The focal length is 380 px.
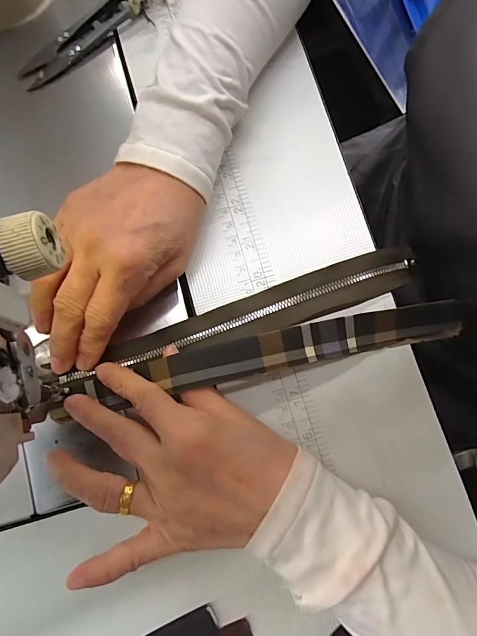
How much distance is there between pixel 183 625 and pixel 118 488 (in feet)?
0.306

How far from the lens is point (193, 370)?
214 millimetres

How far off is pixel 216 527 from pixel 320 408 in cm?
8.8

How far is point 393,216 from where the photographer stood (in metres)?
0.367

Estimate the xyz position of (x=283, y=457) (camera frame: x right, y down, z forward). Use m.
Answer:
(0.022, 0.068, 0.187)

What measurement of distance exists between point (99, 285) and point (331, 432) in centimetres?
15.6

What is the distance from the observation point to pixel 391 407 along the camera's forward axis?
22.7cm

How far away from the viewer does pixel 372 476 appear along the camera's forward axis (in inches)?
8.65

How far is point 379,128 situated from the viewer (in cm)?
44.8

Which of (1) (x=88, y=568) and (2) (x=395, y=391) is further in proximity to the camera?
(2) (x=395, y=391)

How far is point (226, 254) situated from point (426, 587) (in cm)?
19.8

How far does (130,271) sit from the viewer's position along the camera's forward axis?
195 mm

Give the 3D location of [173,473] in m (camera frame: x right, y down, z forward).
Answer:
(-0.030, 0.072, 0.177)

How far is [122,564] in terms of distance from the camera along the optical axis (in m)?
0.178

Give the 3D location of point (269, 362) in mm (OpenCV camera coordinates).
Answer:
(17, 25, 216)

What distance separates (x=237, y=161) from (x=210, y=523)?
21.3 centimetres

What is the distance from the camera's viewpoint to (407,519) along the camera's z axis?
0.214m

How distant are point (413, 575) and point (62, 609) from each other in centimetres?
19.1

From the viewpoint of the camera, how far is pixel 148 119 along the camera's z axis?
21.2 centimetres

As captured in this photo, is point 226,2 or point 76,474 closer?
point 76,474
